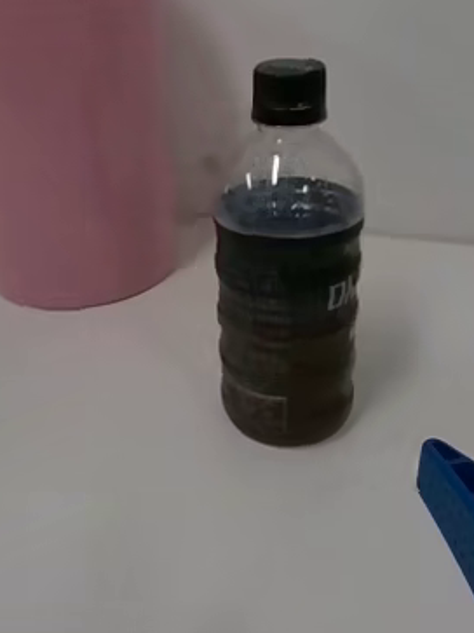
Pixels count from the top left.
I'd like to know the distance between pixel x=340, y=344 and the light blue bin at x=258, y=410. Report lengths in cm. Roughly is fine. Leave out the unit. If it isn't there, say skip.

skip

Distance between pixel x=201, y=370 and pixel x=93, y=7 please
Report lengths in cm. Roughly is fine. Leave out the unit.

22

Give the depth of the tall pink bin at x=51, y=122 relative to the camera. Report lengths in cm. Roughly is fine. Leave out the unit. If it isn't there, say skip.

40

